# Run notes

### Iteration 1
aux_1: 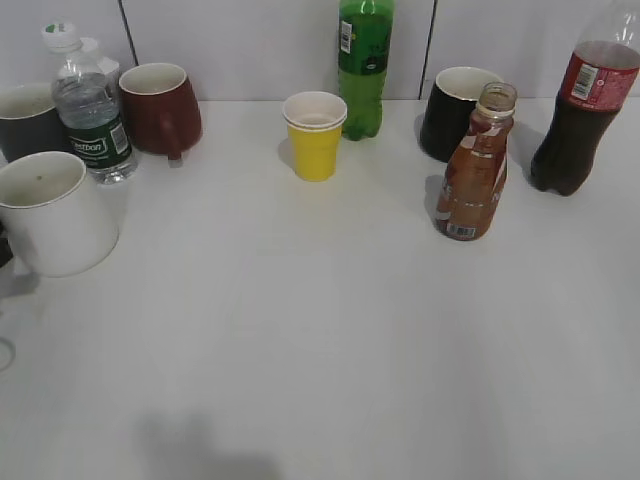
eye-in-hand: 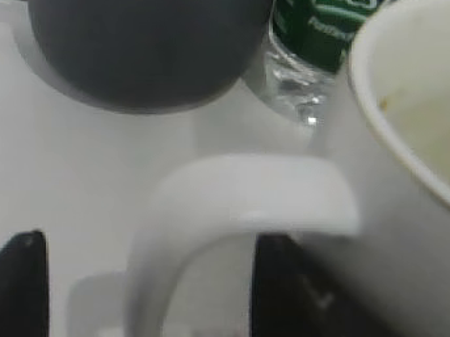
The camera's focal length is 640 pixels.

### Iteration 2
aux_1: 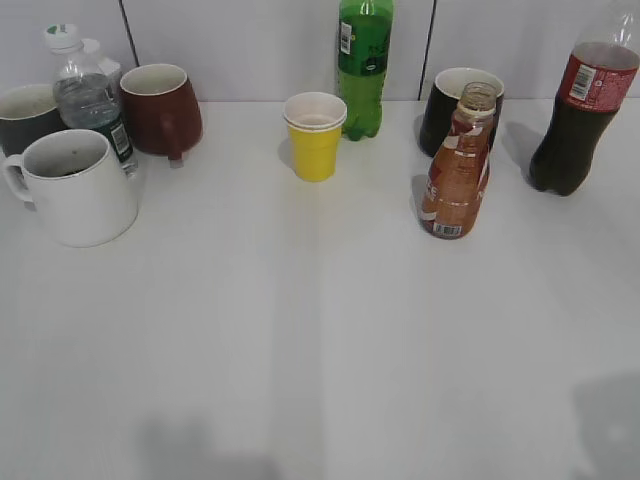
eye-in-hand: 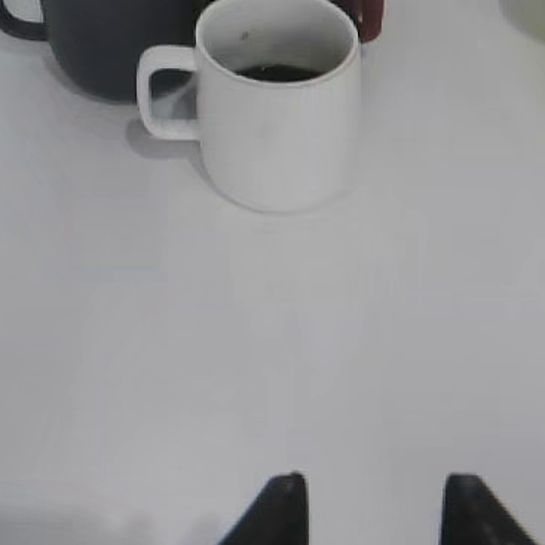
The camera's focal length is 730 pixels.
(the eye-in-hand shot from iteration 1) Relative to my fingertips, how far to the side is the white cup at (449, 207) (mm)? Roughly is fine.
right: 37
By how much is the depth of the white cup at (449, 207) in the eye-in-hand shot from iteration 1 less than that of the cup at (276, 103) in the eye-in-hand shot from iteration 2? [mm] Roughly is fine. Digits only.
272
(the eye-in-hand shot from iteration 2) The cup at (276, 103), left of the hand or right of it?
left
